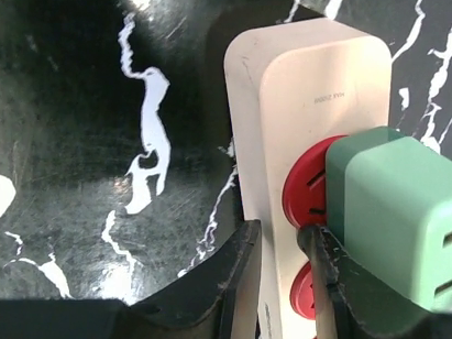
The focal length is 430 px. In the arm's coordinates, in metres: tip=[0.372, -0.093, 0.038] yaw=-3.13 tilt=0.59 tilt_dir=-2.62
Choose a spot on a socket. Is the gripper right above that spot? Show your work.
Socket: pixel (307, 81)
Spot straight below the gripper: (285, 232)
Offset right in the image ≈ 0.005 m
Offset up in the image ≈ 0.054 m
Image right, in the arm's axes = (cos(yaw), sin(yaw)) = (cos(-3.13), sin(-3.13)) = (-1.000, -0.012)
Image up, in the arm's axes = (-sin(yaw), cos(yaw)) = (0.012, -1.000)
Move = offset right × image right + offset up × image up = 0.005 × (-1.000, -0.012) + 0.054 × (0.012, -1.000) = (-0.004, -0.054) m
Goal = tip + move = (0.372, -0.093) + (-0.004, -0.054) = (0.368, -0.147) m
Distance to move = √((-0.004)² + (-0.054)²) = 0.054 m
Lined up (within 0.02 m)? 0.054 ≥ 0.02, so no
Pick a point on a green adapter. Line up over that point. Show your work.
Green adapter: pixel (410, 214)
Spot straight below the gripper: (285, 232)
Offset right in the image ≈ 0.010 m
Offset up in the image ≈ 0.034 m
Image right, in the arm's axes = (cos(yaw), sin(yaw)) = (cos(-3.13), sin(-3.13)) = (-1.000, -0.012)
Image up, in the arm's axes = (-sin(yaw), cos(yaw)) = (0.012, -1.000)
Move = offset right × image right + offset up × image up = 0.010 × (-1.000, -0.012) + 0.034 × (0.012, -1.000) = (-0.010, -0.034) m
Goal = tip + move = (0.372, -0.093) + (-0.010, -0.034) = (0.362, -0.127) m
Distance to move = √((-0.010)² + (-0.034)²) = 0.035 m
Lined up to begin with (within 0.02 m)? 0.035 ≥ 0.02, so no
